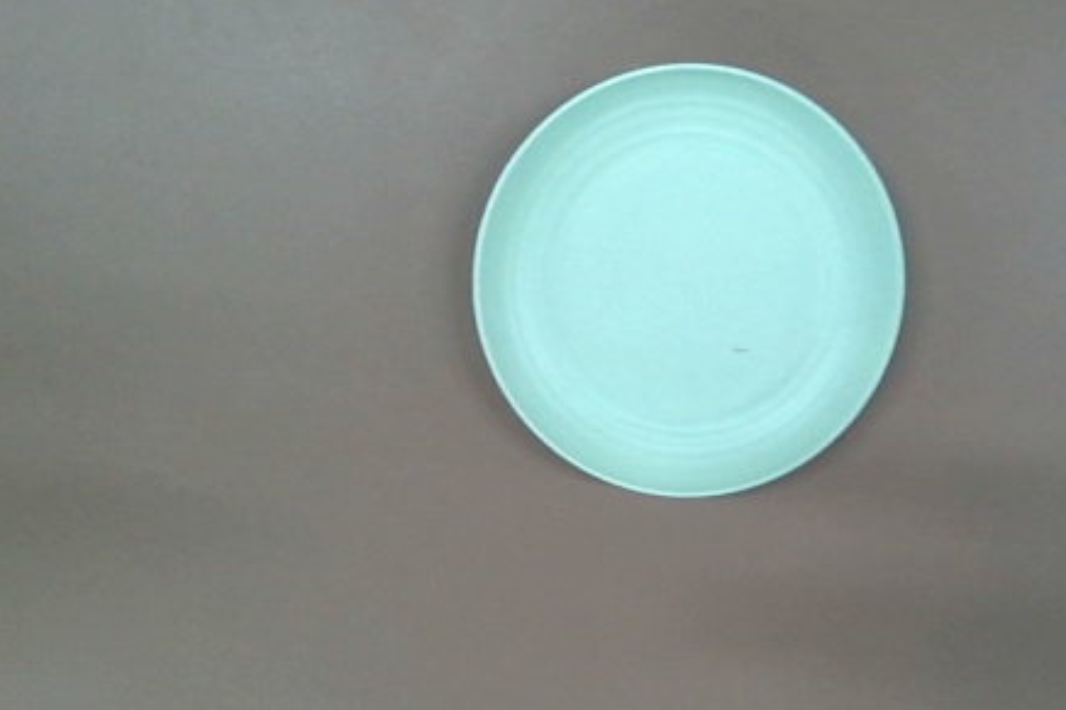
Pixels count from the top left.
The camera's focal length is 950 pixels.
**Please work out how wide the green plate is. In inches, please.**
Approximately 8.9 inches.

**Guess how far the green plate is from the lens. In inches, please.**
Approximately 20.2 inches.

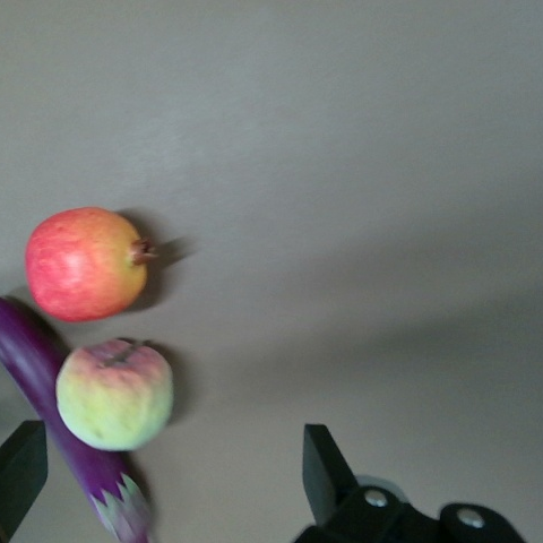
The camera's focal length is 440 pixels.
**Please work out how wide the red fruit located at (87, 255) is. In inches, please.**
Approximately 3.1 inches.

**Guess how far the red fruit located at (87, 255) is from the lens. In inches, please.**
Approximately 10.7 inches.

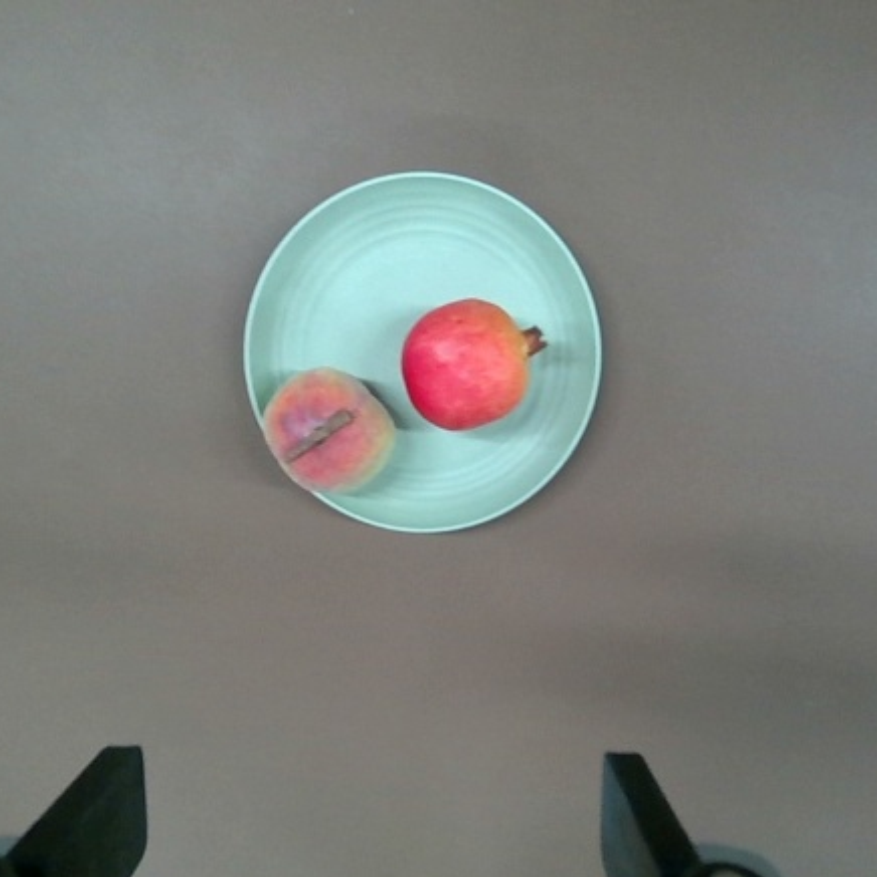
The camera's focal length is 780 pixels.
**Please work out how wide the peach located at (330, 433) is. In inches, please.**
Approximately 3.1 inches.

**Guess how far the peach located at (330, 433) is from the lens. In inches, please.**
Approximately 18.5 inches.

